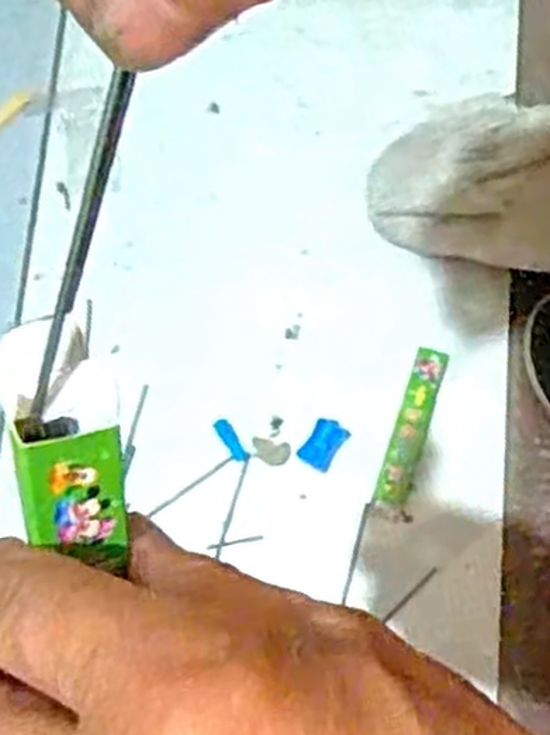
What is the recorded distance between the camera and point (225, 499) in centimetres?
62.4

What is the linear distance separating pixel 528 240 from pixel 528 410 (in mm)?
103

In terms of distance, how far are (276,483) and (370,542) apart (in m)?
0.068

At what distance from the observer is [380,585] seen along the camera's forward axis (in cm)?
59.2

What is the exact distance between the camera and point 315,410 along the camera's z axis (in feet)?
2.085

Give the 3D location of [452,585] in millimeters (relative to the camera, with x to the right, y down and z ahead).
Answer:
(105, 128, 590)

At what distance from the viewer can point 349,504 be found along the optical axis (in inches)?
24.12

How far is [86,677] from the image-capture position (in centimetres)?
15.3

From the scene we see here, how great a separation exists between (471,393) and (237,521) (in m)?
0.163

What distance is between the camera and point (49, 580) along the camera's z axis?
17.2 cm

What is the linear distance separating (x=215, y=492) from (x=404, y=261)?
0.186m

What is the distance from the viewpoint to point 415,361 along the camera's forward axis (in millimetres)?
633

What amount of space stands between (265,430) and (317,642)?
0.471 meters

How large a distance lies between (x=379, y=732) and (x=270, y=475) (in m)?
0.476

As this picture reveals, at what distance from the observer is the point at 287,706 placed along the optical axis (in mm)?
148

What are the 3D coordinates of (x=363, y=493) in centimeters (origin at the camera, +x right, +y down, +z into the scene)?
(5.4, 7.7, 61.3)

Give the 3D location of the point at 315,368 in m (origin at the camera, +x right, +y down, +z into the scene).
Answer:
(0.027, 0.002, 0.645)

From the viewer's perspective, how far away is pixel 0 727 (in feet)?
0.531
